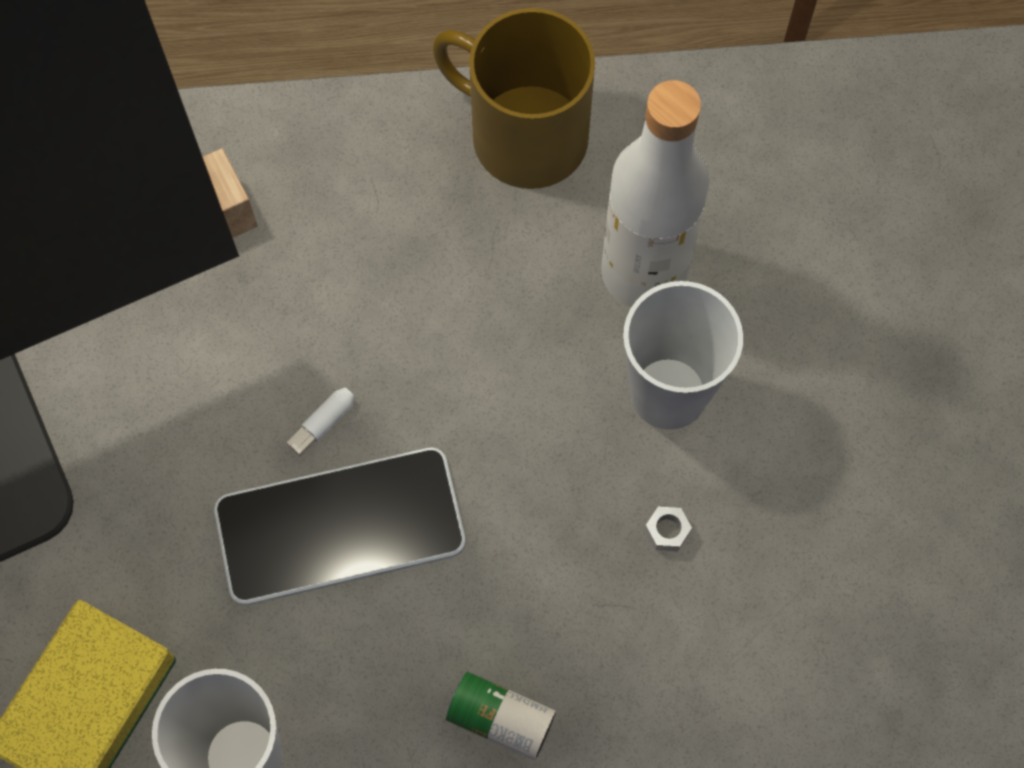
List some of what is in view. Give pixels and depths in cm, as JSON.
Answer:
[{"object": "nut", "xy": [672, 516], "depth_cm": 110.3}, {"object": "phone", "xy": [338, 526], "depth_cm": 110.2}]

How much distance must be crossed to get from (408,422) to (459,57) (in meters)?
1.25

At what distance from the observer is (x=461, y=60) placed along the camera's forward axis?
2.30 metres

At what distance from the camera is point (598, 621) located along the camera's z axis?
1.09 meters

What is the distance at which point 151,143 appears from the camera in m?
0.90

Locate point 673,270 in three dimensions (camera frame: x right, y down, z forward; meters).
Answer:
(0.106, -0.074, 1.109)

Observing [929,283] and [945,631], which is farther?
[929,283]

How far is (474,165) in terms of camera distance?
1.20 meters

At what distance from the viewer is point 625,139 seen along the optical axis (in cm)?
120.8

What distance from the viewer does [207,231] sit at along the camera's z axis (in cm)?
101.0

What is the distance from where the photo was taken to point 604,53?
2.30 meters

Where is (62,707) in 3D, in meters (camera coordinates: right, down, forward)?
(-0.276, 0.199, 1.040)

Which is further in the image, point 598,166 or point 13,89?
point 598,166

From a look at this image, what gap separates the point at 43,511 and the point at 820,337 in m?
0.53

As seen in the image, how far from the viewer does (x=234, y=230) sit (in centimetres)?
117.2

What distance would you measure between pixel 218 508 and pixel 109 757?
0.17 m

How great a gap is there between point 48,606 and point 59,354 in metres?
0.17

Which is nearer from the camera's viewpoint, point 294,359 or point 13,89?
point 13,89
